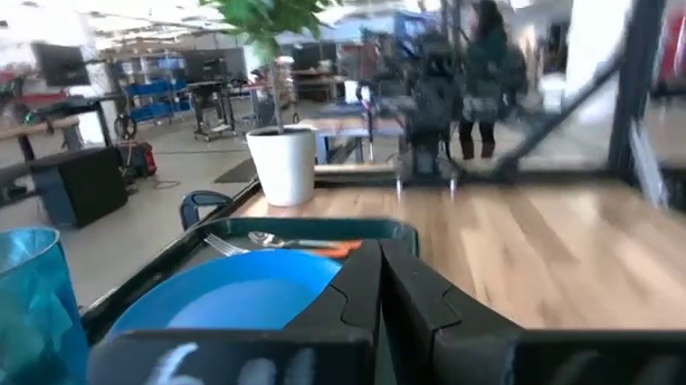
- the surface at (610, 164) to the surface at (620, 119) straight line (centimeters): 8.5
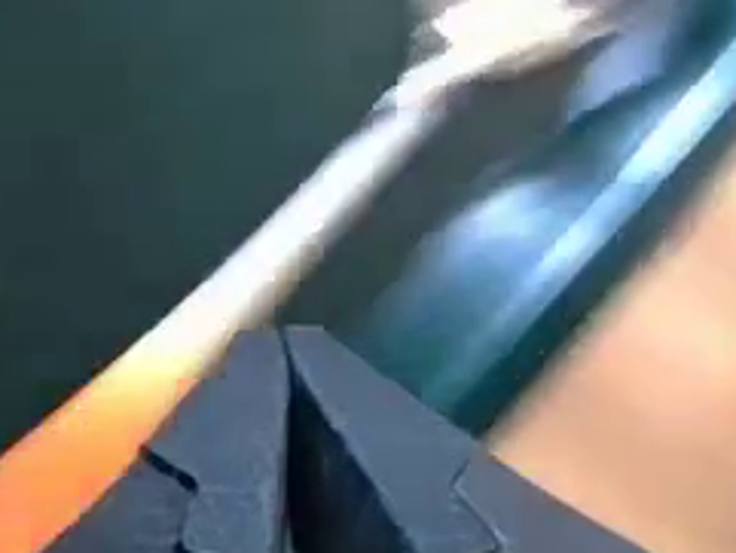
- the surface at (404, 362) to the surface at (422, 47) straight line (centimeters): 5.5
